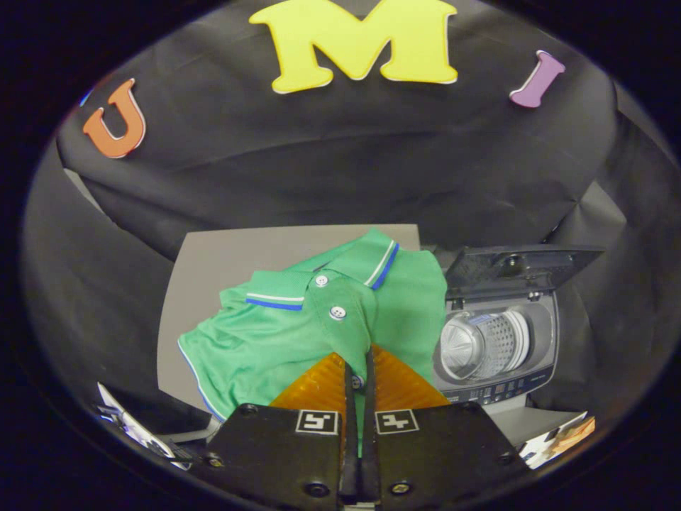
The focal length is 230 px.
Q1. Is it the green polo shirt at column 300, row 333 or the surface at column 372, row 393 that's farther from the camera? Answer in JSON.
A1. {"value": "green polo shirt at column 300, row 333"}

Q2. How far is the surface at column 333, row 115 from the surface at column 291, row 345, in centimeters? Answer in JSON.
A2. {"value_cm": 50.8}

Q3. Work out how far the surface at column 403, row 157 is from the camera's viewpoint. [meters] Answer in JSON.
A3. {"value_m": 0.567}

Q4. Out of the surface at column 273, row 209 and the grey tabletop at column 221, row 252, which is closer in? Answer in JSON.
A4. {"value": "grey tabletop at column 221, row 252"}

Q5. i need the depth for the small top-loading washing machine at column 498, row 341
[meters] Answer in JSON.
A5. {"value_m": 0.476}

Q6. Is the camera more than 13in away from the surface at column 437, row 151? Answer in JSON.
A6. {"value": true}

